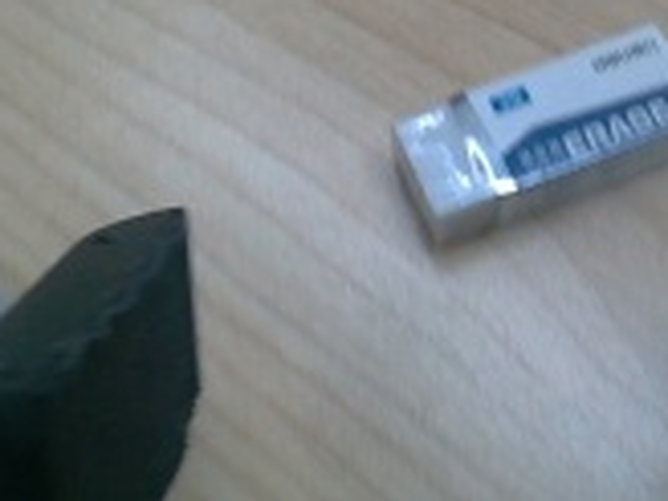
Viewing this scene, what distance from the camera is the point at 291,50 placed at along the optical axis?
0.148m

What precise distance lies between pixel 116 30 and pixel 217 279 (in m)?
0.051

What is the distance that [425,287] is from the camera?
12.8cm

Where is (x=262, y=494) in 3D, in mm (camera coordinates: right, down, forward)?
(-9, 32, 119)

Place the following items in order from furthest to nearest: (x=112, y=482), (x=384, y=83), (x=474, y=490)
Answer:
1. (x=384, y=83)
2. (x=474, y=490)
3. (x=112, y=482)

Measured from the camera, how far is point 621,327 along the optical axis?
0.121 meters

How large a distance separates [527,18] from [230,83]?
50 mm

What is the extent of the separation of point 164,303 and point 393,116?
0.066 m

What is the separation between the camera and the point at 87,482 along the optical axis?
0.232 ft

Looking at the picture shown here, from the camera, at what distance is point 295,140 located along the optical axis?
14.0cm

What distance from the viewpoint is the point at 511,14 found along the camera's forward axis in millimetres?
145

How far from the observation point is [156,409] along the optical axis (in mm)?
84

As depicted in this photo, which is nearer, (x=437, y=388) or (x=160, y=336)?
(x=160, y=336)

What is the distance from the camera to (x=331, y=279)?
0.427ft

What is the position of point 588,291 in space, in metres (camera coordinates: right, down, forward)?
(0.036, 0.006, 0.124)

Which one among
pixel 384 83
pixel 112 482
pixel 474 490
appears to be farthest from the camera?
pixel 384 83

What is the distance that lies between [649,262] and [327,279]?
1.84 inches

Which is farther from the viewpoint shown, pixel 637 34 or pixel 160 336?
pixel 637 34

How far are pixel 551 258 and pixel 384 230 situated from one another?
25 millimetres

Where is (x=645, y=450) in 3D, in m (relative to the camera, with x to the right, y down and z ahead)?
(0.041, 0.026, 0.114)

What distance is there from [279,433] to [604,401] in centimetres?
4.4

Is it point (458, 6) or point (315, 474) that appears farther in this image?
point (458, 6)

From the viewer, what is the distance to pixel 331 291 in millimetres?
130
